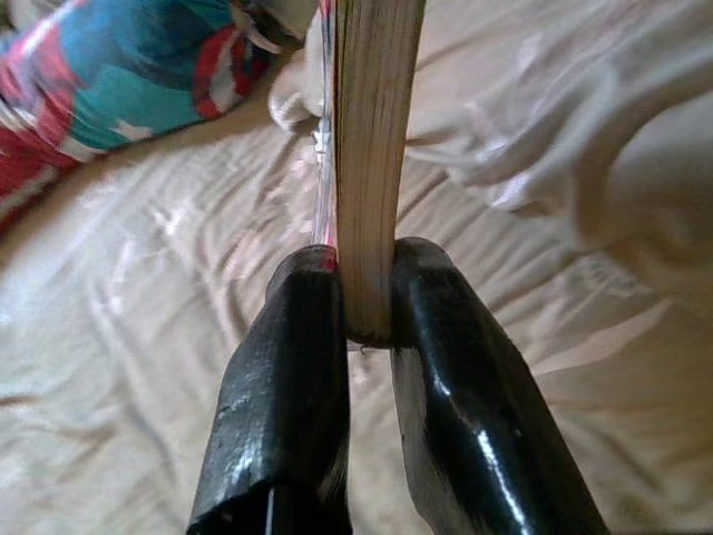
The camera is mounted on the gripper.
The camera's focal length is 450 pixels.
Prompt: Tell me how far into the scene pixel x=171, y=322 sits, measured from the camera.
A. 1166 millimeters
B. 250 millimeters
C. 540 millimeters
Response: C

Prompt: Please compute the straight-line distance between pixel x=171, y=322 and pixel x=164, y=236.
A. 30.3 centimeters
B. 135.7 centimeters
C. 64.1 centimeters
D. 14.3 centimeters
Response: D

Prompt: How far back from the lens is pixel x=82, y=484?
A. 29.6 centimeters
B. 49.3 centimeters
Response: B

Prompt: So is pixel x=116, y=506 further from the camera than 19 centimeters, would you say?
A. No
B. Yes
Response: B

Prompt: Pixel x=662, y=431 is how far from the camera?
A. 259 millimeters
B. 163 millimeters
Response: A

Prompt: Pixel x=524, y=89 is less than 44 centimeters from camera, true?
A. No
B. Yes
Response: B

